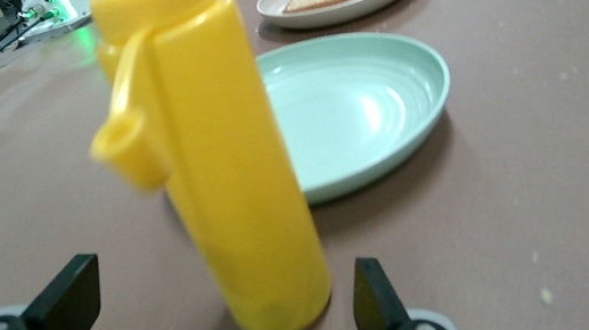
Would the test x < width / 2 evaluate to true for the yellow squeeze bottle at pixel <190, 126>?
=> yes
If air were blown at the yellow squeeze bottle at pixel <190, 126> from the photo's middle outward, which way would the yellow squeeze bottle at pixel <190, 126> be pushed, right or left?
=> left
